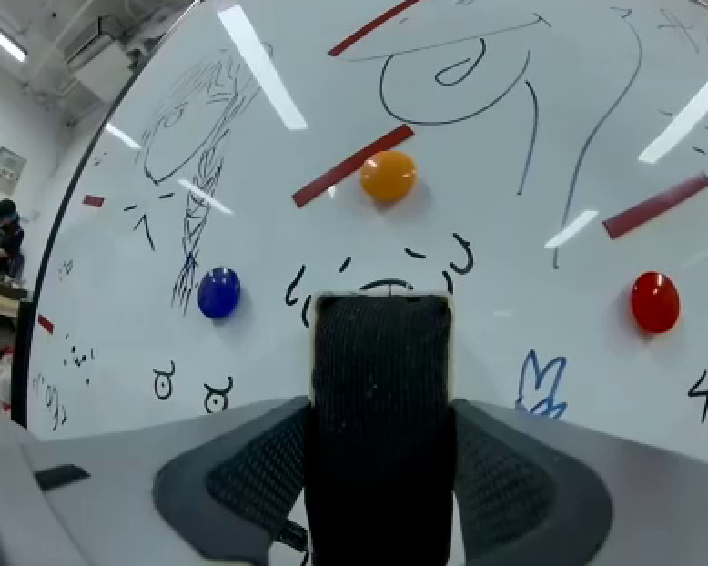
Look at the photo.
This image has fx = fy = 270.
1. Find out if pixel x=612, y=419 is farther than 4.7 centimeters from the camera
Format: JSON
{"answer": true}
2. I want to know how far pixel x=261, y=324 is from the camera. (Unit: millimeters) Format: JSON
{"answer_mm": 144}
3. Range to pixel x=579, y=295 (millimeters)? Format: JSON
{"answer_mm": 103}
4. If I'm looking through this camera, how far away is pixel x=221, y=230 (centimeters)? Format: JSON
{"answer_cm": 16.7}
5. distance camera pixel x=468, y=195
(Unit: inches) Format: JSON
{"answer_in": 5.0}
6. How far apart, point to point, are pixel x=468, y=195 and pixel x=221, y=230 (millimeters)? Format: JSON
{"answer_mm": 149}
